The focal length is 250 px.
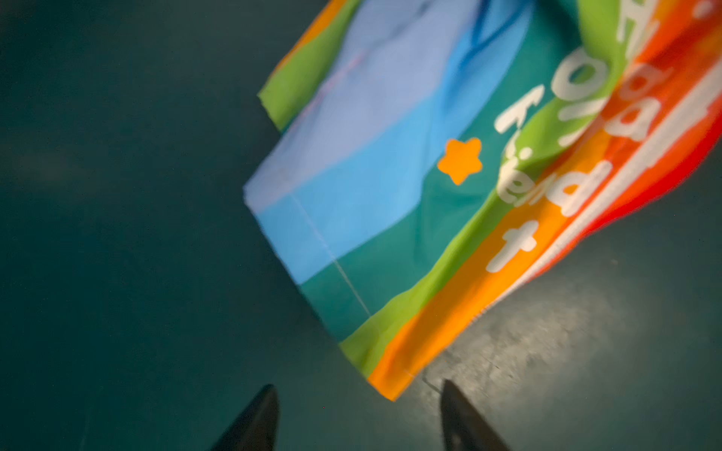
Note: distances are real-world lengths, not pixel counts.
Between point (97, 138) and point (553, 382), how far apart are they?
1.322 feet

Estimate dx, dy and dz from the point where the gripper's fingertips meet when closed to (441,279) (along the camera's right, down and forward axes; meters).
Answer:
(0.053, -0.030, 0.060)

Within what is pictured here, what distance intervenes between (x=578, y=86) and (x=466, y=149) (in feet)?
0.220

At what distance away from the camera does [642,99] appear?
0.439 ft

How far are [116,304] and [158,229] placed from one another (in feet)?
0.234

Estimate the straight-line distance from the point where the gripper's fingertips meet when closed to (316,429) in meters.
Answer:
0.127

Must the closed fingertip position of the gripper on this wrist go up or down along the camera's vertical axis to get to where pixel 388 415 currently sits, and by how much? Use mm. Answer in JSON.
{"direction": "down", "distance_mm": 65}

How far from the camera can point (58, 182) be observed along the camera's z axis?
0.225 m

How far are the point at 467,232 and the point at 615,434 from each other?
16.1cm

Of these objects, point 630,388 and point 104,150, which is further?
point 104,150

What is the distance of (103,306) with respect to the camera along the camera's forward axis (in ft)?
0.709

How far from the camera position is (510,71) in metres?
0.148

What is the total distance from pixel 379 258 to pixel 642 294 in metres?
0.176

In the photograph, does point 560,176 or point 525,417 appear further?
point 525,417

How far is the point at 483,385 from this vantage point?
6.86 inches

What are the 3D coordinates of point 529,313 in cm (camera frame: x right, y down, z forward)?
(11.8, 4.4, 17.1)

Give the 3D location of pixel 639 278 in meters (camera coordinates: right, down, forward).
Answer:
(0.187, 0.021, 0.166)

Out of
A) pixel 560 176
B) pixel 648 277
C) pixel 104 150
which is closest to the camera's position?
pixel 560 176

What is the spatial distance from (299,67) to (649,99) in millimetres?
207

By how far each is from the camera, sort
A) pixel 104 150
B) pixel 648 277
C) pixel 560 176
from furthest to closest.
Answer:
pixel 104 150 > pixel 648 277 > pixel 560 176

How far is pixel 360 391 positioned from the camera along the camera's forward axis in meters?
0.186

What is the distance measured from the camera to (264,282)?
197 mm

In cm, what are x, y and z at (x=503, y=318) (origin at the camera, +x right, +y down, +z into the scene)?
(10.1, 4.8, 17.3)

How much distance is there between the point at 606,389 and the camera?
0.167 meters

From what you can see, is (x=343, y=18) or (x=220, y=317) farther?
(x=220, y=317)

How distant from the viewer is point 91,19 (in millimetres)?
225

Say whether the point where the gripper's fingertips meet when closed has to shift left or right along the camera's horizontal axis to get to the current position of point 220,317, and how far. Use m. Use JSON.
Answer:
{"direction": "left", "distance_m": 0.108}
